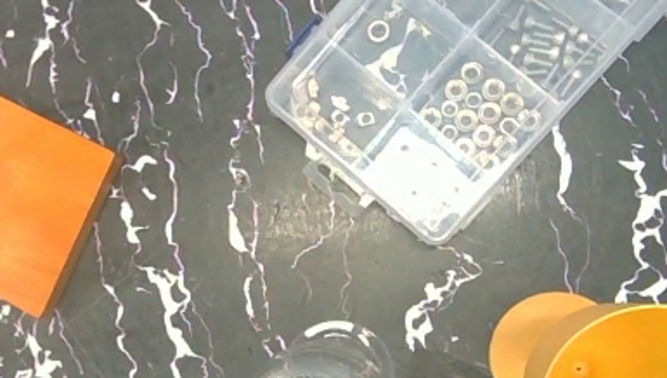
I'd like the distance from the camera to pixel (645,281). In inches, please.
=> 18.1 in or so.
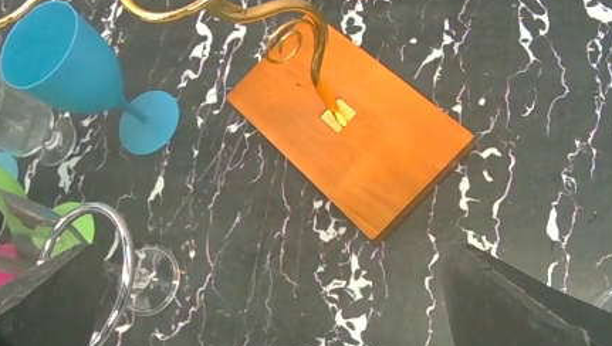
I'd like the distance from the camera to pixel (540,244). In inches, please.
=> 19.0 in or so.
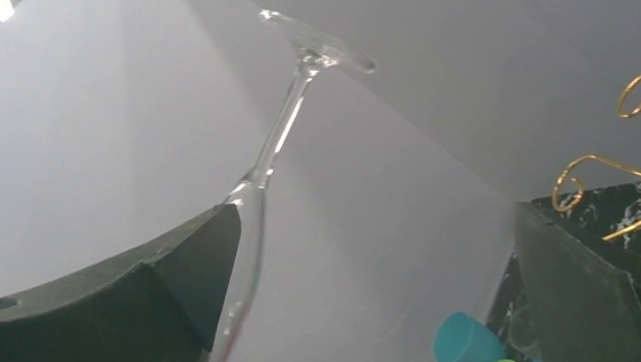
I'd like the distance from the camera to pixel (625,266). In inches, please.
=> 3.4 in or so.
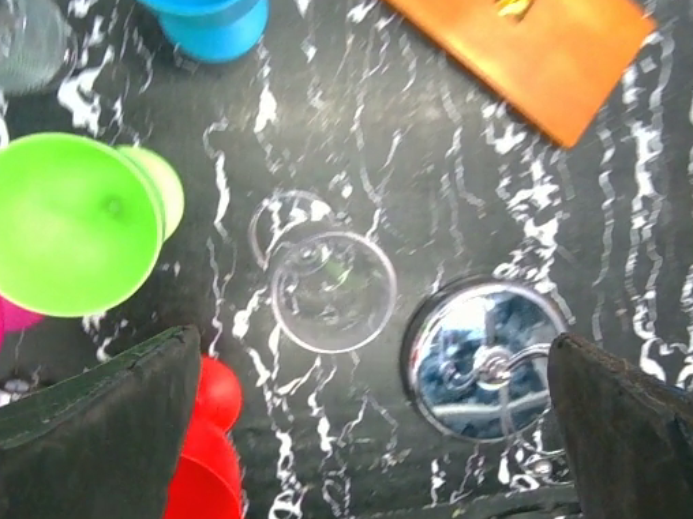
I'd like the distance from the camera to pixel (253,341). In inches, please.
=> 18.3 in or so.
